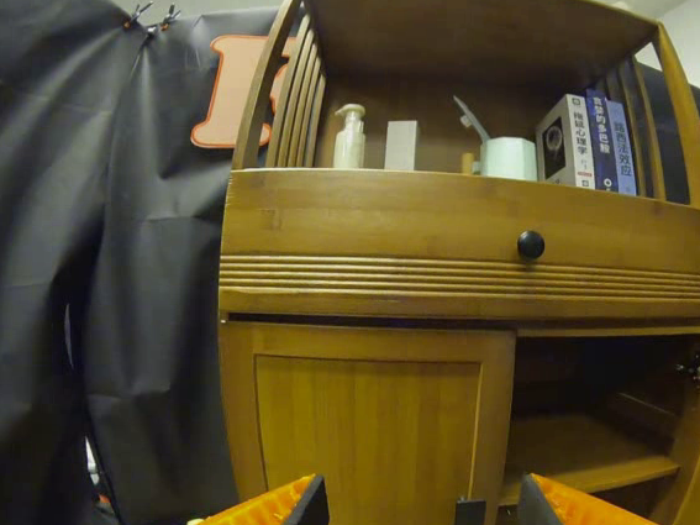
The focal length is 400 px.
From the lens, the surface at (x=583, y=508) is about 9 cm away.
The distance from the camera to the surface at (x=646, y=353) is 42 cm.
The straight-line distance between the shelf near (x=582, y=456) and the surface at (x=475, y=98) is 73 cm.
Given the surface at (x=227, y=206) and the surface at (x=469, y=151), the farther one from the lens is the surface at (x=469, y=151).
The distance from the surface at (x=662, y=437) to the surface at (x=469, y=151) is 63 cm.
